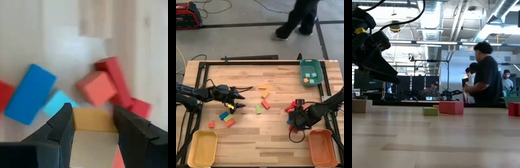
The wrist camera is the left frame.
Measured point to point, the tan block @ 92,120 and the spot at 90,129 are 0.01 meters apart.
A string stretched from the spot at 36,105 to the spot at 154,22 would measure 0.20 meters.
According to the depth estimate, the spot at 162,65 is 0.23 meters from the camera.
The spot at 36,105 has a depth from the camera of 0.16 meters.
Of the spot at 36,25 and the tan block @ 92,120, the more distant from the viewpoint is the spot at 36,25.
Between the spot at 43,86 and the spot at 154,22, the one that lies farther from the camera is the spot at 154,22.
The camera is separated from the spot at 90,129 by 0.09 meters.
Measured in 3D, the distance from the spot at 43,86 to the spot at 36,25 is 0.07 meters.
